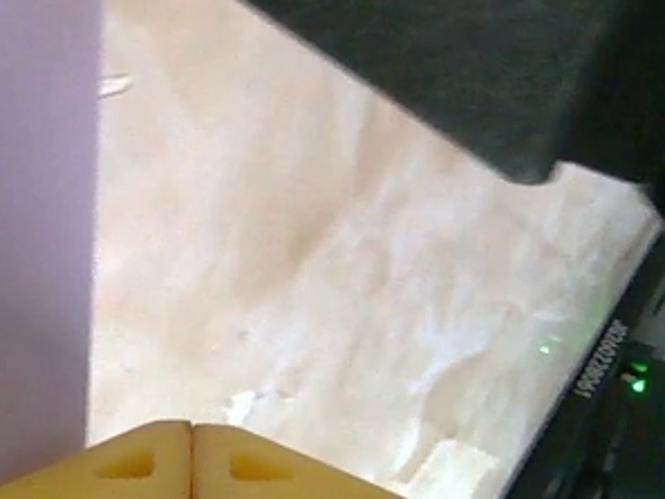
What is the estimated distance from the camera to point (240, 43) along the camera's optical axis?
0.416 feet

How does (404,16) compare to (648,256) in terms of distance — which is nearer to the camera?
(404,16)

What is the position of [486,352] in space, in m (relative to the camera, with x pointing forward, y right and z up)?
(0.259, 0.042, -0.028)

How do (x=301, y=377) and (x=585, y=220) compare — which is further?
(x=585, y=220)

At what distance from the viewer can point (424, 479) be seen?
0.246 meters

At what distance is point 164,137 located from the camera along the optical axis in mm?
119

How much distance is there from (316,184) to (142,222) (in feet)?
0.143

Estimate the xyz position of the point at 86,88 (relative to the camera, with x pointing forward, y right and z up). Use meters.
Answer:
(0.103, -0.030, 0.020)

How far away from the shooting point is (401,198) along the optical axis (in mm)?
187

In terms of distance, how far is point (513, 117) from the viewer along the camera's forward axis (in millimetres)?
71

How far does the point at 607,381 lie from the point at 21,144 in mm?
304

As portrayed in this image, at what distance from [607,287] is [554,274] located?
0.250 ft

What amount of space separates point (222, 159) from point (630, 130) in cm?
7.0

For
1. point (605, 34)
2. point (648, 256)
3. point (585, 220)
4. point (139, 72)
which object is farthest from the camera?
point (648, 256)

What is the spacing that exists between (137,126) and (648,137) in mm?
64

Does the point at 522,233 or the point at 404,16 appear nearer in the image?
the point at 404,16

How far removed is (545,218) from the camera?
0.272m

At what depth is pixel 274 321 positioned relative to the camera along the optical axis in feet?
0.516

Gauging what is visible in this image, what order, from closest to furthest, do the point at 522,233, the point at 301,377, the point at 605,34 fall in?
the point at 605,34
the point at 301,377
the point at 522,233

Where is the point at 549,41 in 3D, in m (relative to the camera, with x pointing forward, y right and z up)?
(0.067, 0.016, 0.015)

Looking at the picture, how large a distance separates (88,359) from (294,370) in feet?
0.187

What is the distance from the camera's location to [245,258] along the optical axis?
14.4 centimetres

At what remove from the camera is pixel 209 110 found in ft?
0.411
